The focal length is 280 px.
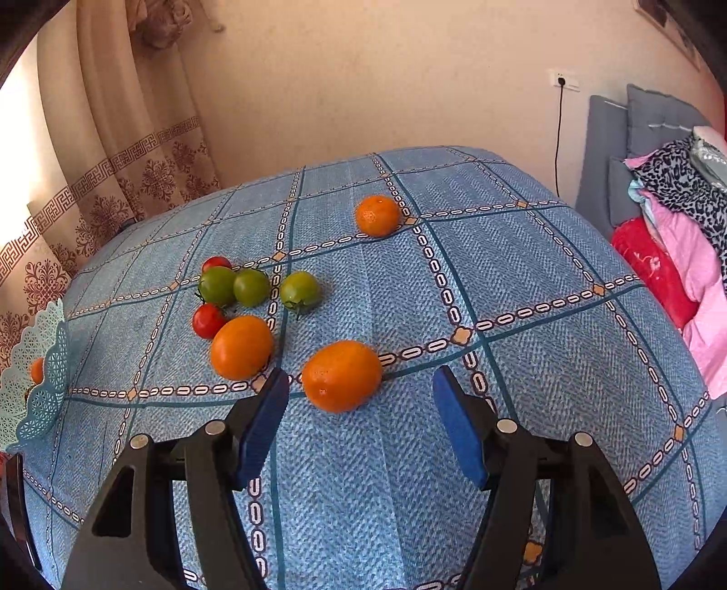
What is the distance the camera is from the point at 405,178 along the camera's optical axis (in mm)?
315

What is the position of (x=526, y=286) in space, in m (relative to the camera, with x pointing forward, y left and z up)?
(0.172, -0.116, 0.009)

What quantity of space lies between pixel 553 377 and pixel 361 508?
0.393ft

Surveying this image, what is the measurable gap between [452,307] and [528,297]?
2.16 inches

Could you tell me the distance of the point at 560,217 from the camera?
0.224 meters

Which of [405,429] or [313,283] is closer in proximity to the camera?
[405,429]

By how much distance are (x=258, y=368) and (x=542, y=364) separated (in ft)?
0.545

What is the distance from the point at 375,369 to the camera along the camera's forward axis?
0.442ft

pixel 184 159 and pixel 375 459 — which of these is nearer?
pixel 375 459

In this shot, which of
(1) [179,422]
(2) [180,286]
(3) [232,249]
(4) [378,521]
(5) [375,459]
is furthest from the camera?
(3) [232,249]

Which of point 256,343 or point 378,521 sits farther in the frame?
point 256,343

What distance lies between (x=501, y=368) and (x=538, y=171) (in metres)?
1.299

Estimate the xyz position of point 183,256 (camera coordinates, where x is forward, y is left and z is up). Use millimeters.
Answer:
(286, 213, 52)

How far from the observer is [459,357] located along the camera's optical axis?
14.9 centimetres

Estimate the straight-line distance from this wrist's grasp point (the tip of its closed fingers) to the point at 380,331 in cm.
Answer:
4.8

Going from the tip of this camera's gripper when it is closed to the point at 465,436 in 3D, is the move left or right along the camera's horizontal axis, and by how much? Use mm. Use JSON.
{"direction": "right", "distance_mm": 32}

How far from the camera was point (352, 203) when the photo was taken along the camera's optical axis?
293 mm

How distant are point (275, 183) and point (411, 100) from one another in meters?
0.761

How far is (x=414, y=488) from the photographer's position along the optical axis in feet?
0.347

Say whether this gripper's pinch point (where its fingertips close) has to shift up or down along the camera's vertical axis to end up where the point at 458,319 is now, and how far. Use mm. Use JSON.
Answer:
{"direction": "up", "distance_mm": 24}

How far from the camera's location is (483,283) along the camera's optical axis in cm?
18.1

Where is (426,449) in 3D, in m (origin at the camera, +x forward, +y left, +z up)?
(0.118, -0.032, -0.072)

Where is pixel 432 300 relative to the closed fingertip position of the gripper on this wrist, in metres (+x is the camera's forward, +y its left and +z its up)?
(0.053, -0.047, 0.036)

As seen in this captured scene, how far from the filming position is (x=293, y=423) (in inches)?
5.51

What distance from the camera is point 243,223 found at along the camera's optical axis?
0.316 meters

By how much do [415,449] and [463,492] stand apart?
0.107 feet

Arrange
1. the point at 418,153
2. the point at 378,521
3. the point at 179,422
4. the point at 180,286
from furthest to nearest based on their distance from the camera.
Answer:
1. the point at 418,153
2. the point at 180,286
3. the point at 179,422
4. the point at 378,521
